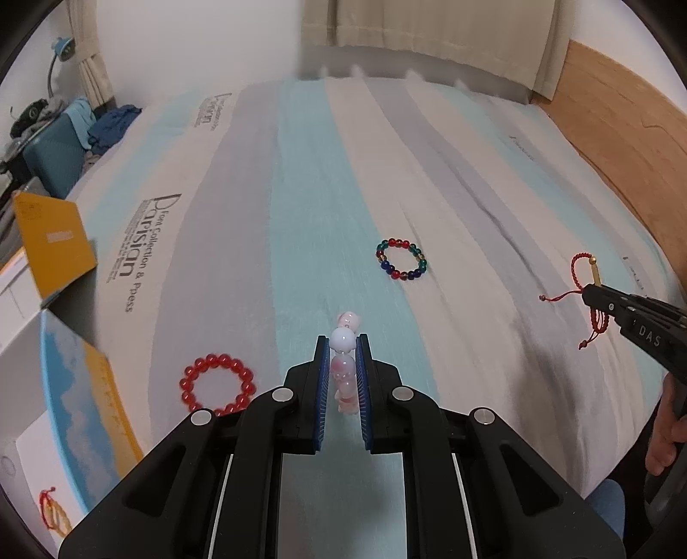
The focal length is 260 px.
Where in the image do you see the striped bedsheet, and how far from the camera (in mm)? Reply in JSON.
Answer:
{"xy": [301, 194], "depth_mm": 399}

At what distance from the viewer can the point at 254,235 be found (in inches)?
13.33

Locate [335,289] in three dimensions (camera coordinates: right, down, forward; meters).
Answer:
(-0.007, 0.007, 0.291)

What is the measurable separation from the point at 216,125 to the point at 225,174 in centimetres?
32.3

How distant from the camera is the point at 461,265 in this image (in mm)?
321

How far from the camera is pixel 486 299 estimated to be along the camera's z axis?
0.952 feet

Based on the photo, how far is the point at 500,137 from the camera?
65.6 cm

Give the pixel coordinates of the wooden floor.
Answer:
[623,129]

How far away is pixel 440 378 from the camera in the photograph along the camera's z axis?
0.771ft

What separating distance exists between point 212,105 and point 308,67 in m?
0.41

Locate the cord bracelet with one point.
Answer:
(578, 267)

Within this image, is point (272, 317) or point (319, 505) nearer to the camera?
point (319, 505)

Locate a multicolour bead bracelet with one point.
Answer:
[393,243]

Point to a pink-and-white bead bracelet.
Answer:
[344,370]

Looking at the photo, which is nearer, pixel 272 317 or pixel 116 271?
pixel 272 317

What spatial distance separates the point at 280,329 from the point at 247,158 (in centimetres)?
39.3

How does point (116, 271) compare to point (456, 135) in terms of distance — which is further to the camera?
point (456, 135)

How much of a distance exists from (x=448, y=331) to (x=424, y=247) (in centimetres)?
12.4

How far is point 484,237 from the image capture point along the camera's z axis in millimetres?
357

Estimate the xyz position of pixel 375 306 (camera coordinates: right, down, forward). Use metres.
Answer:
(0.037, 0.026, 0.280)

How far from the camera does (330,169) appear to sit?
44.5 cm

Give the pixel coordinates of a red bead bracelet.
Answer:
[211, 360]

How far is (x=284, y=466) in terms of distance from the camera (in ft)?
0.60
